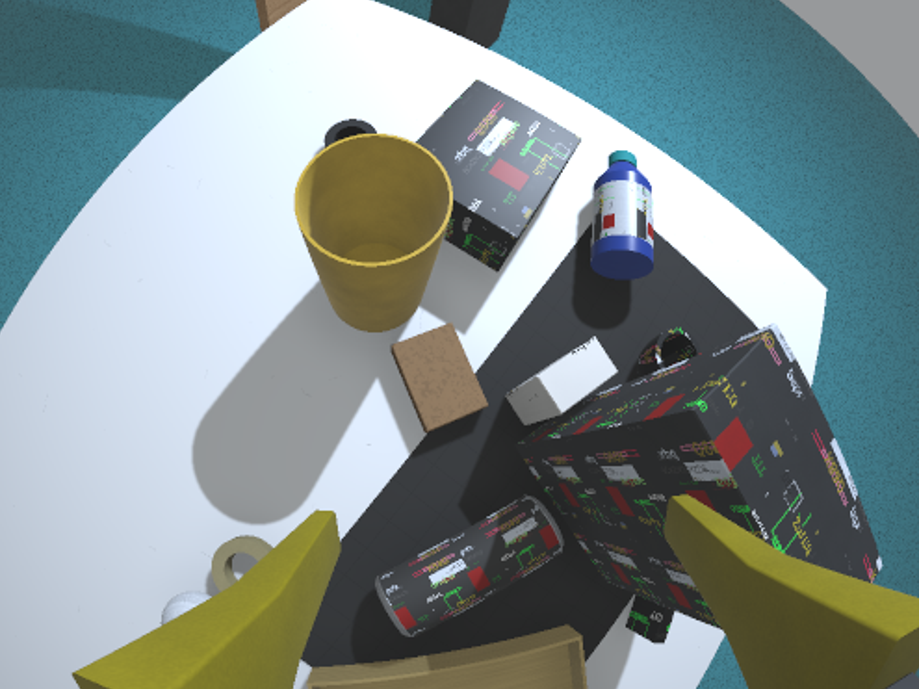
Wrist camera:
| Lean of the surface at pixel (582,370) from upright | 90 degrees |
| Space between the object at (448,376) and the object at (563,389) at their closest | 0.021 metres |
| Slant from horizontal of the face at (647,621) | 90 degrees |
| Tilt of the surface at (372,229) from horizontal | 88 degrees |
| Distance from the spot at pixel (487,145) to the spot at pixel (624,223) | 0.135 metres |
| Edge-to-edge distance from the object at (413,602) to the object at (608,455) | 0.017 metres |
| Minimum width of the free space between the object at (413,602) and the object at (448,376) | 0.074 metres |
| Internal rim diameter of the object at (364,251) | 0.087 metres |
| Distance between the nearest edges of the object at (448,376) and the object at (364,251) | 0.016 metres |
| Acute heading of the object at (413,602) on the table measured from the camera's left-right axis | 28 degrees |
